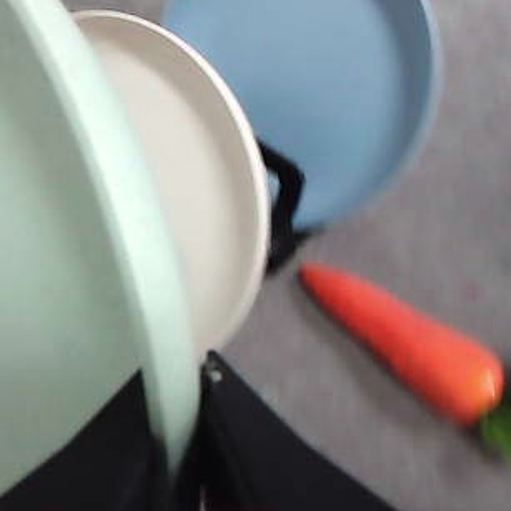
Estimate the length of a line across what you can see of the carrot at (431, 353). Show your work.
Real size ≈ 13.1 cm
Opposite edges: (327, 266), (494, 406)
Size in pixels = √((494 − 327)² + (406 − 266)²) = 218 px
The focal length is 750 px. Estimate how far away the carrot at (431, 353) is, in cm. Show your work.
Depth = focal length × real size / size in pixels = 750 × 13.1 / 218 = 45.1 cm
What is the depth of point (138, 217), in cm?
9.7
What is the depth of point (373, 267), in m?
0.514
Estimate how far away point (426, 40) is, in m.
0.427
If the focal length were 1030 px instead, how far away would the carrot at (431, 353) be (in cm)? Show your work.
Depth = focal length × real size / size in pixels = 1030 × 13.1 / 218 = 61.9 cm
